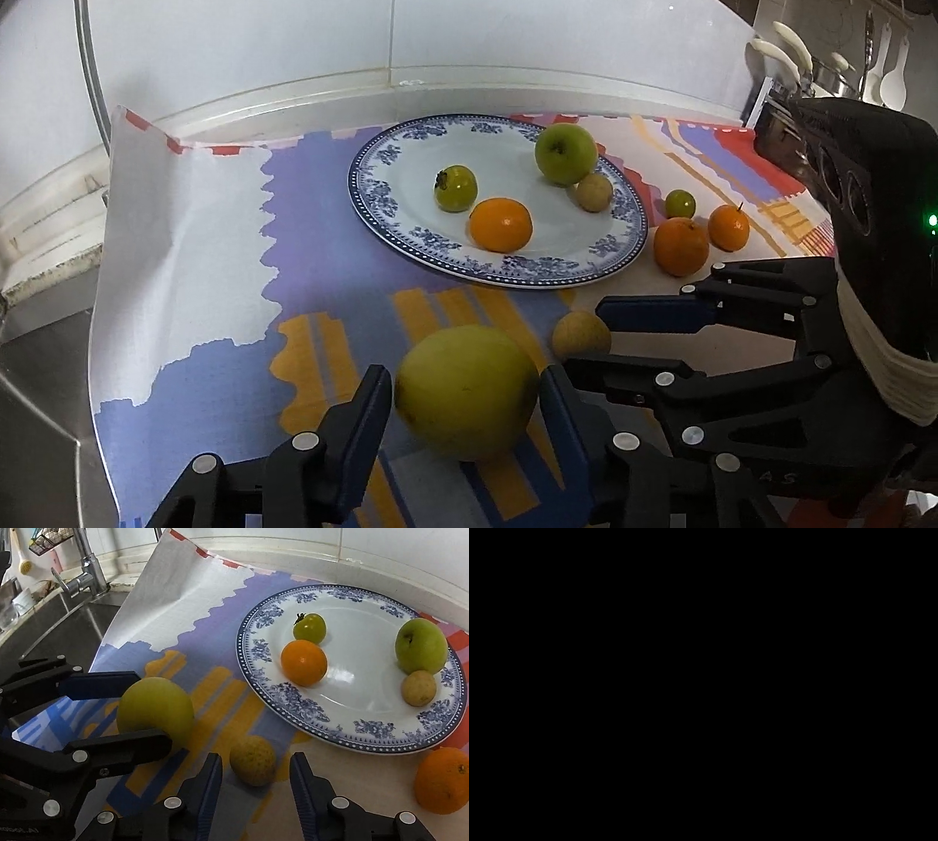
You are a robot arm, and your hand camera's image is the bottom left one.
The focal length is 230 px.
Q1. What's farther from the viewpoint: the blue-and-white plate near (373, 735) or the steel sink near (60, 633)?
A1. The steel sink

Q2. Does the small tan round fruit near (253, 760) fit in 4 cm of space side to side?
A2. Yes

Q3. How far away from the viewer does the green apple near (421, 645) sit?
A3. 13.9 cm

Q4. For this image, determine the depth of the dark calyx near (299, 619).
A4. 18.6 cm

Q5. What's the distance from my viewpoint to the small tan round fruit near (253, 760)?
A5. 11.2 cm

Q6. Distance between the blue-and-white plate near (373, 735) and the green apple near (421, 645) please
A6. 8.2 cm

